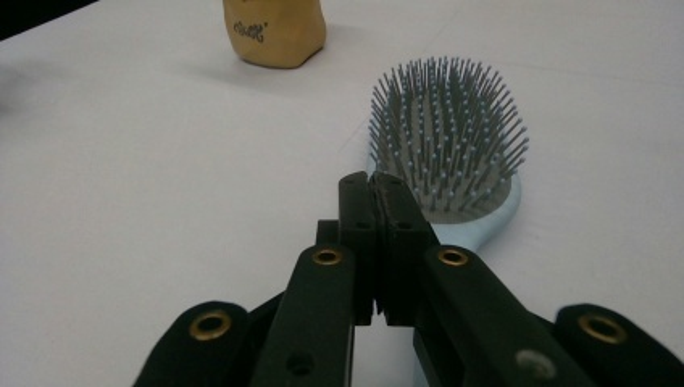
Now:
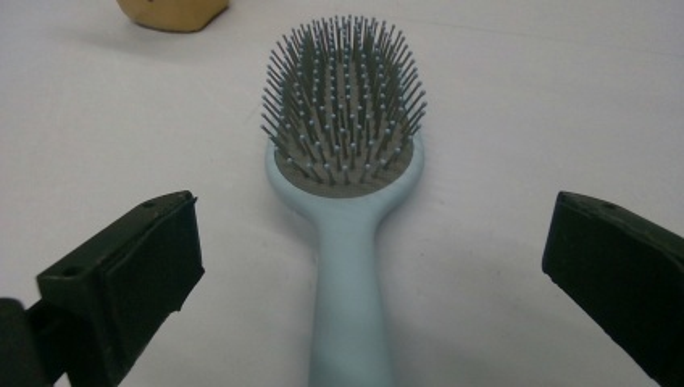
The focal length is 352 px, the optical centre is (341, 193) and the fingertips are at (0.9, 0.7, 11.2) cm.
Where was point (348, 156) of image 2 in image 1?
[450, 184]
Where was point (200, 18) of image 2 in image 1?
[300, 56]
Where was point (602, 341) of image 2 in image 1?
out of view
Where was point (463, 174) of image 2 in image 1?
[560, 212]
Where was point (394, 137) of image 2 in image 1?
[492, 171]
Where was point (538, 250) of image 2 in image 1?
[647, 297]
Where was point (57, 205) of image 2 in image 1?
[177, 212]
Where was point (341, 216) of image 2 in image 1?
[440, 240]
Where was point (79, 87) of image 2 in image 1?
[196, 113]
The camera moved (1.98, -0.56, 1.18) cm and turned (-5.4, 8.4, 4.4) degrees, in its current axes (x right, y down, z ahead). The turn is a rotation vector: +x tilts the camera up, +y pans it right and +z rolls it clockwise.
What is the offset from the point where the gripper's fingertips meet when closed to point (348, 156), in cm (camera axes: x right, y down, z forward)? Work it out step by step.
Match in image 1: (450, 184)
Lens distortion: small
Corrected for the turn = (450, 184) rotated by (5.4, -8.4, -4.4) degrees = (394, 145)
Parallax in x = 394 - 348 = 46 px
Pixels from centre = 394 - 341 = 53 px
Depth = (focal length * move right - pixels from centre * move ahead) / parallax = (352 * 1.98 - 53 * 1.18) / 46 = (696.96 - 62.54) / 46 = 634.42 / 46 = 13.8 cm
Right of the camera = (x - centre x) * depth / focal length = (348 - 341) * 13.8 / 352 = 0.3 cm
Down from the camera = (y - centre y) * depth / focal length = (156 - 193) * 13.8 / 352 = -1.5 cm
From the fingertips = (right, down, depth) - fingertips = (0.3, -1.5, 13.8) - (0.9, 0.7, 11.2) = (-0.6, -2.2, 2.6) cm
Between the fingers? no
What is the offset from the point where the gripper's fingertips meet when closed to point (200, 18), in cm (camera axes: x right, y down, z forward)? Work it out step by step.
Match in image 1: (300, 56)
Lens distortion: small
Corrected for the turn = (300, 56) rotated by (5.4, -8.4, -4.4) degrees = (231, 17)
Parallax in x = 231 - 200 = 31 px
Pixels from centre = 231 - 341 = -110 px
Depth = (focal length * move right - pixels from centre * move ahead) / parallax = (352 * 1.98 - (-110) * 1.18) / 31 = (696.96 - (-129.8)) / 31 = 826.76 / 31 = 26.7 cm
Right of the camera ~ -10.8 cm
Down from the camera ~ -13.4 cm
From the fingertips = (right, down, depth) - fingertips = (-10.8, -13.4, 26.7) - (0.9, 0.7, 11.2) = (-11.7, -14.1, 15.5) cm
Between the fingers? no
